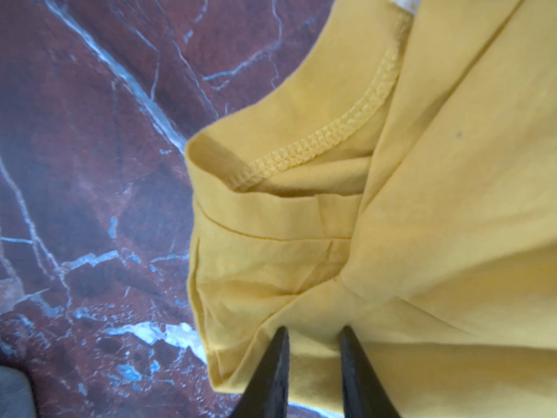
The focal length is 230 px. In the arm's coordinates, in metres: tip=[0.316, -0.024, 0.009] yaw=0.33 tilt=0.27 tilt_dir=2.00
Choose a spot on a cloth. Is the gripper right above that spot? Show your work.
Cloth: at (462, 134)
Going straight down, the gripper lands at: (311, 343)
Error right in the picture: about 0.046 m
Error up in the picture: about 0.074 m
Picture right, in the arm's axes = (cos(yaw), sin(yaw)) = (cos(0.33), sin(0.33)) = (0.946, 0.324)
Picture up, in the arm's axes = (-sin(yaw), cos(yaw)) = (-0.324, 0.946)
Move = error right * picture right + error up * picture up = 0.046 * (0.946, 0.324) + 0.074 * (-0.324, 0.946) = (0.020, 0.085) m
New position = tip + move = (0.316, -0.024) + (0.020, 0.085) = (0.336, 0.061) m
Length of the move = sqrt(0.020^2 + 0.085^2) = 0.087 m
Lined up (within 0.02 m)? 0.087 >= 0.02, so no
